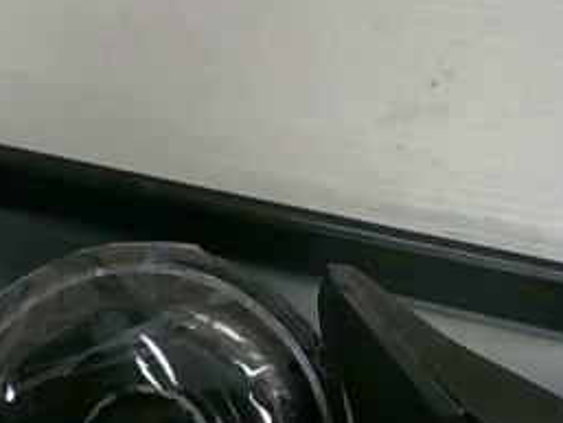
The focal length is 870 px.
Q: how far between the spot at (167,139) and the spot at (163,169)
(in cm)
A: 1.0 centimeters
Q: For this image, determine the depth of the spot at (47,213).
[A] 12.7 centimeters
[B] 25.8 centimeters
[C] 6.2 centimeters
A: B
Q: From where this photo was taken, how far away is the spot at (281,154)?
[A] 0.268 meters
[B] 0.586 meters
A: A
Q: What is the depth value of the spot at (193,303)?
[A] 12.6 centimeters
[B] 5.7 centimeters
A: A
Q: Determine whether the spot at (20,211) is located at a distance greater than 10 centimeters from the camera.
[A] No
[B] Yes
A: B
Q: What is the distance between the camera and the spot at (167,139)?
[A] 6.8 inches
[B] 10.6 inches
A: B
